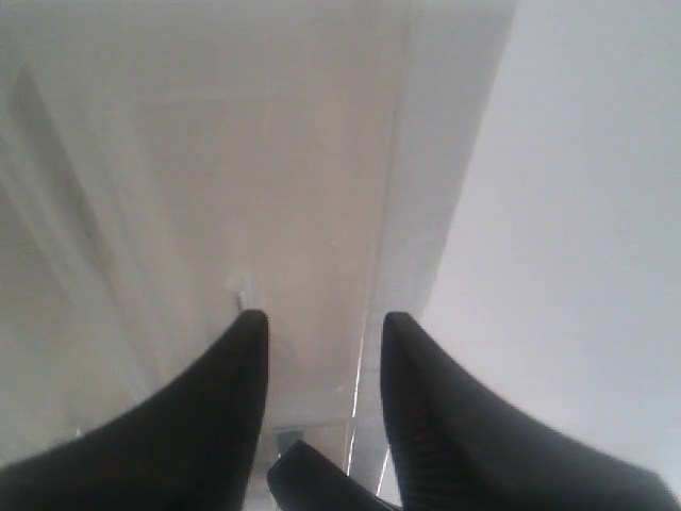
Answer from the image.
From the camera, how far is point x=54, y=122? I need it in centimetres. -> About 10.9 cm
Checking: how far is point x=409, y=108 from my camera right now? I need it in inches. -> About 4.1 in
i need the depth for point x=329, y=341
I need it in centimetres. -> About 17.0 cm
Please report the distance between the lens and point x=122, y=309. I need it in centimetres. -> About 15.4 cm
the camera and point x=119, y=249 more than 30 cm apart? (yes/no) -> No
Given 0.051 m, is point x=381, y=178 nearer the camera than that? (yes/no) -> No
